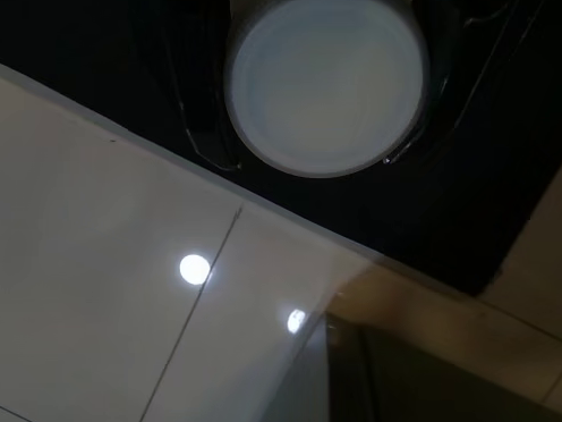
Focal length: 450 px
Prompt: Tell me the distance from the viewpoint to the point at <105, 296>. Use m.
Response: 0.832 meters

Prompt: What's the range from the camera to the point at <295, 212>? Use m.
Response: 0.777 meters

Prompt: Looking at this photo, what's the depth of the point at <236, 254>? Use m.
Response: 0.802 meters

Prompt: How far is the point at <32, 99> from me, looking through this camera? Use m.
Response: 0.755 meters

